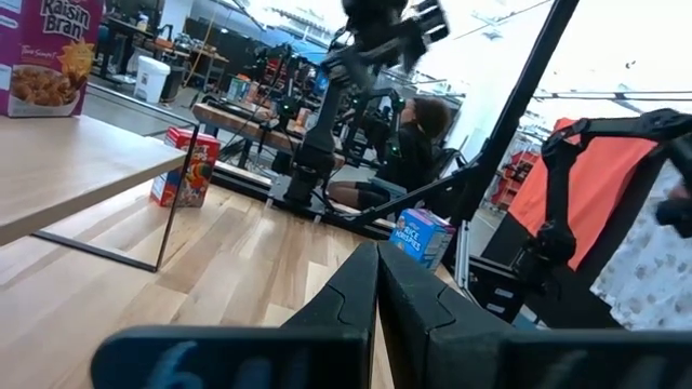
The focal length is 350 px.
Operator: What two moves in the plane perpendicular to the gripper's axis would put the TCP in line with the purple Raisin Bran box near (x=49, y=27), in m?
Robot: The alignment correction needed for the purple Raisin Bran box near (x=49, y=27) in the gripper frame is 0.249 m to the left and 0.088 m up.
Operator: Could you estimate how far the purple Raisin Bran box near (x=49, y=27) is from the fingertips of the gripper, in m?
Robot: The gap between the jaw tips and the purple Raisin Bran box near (x=49, y=27) is about 0.337 m.
